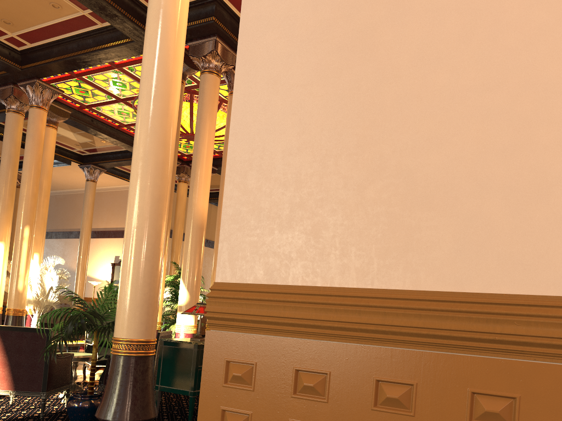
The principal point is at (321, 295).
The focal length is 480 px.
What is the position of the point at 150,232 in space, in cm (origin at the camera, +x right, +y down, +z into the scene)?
(-146, -55, 411)

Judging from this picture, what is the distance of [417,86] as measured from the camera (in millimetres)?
1683

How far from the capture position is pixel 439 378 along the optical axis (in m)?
1.56

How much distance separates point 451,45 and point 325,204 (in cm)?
69

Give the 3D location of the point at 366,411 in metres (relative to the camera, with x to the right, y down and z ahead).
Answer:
(0.17, 0.40, 1.66)

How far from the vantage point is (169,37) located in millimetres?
4187

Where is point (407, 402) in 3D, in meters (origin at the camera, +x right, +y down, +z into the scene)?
(0.30, 0.36, 1.60)

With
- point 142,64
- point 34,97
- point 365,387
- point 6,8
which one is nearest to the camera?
point 365,387

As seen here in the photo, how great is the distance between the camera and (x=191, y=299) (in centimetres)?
821

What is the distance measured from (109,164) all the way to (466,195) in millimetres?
17115

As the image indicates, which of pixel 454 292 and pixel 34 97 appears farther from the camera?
pixel 34 97

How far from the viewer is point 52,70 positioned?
9.88 meters

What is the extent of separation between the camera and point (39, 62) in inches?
381

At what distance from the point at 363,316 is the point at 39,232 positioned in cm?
1209

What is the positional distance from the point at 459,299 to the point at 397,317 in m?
0.21

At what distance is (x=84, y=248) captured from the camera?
54.2ft

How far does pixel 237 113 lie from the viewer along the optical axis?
2.02 meters

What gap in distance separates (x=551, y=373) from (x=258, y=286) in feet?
3.56

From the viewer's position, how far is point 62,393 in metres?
6.17

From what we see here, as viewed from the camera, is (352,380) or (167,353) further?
(167,353)

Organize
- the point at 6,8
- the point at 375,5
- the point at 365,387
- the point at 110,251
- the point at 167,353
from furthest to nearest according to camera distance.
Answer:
the point at 110,251 > the point at 6,8 > the point at 167,353 > the point at 375,5 > the point at 365,387

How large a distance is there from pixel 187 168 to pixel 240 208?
14877mm

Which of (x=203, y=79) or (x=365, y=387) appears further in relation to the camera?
(x=203, y=79)
